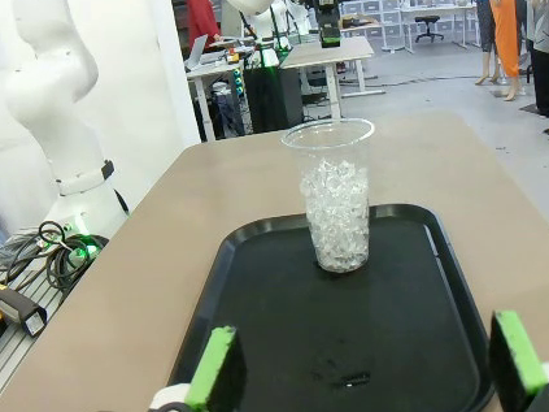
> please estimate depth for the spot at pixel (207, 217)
It's about 68 cm away.
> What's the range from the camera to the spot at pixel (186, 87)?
204 cm.
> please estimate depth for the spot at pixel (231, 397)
I'd estimate 13 cm.
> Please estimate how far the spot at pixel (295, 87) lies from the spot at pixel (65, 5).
Roughly 257 cm.
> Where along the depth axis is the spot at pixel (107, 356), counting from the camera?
The spot at pixel (107, 356) sits about 43 cm away.
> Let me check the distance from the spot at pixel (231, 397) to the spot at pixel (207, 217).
About 56 cm.
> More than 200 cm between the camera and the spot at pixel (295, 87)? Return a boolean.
true
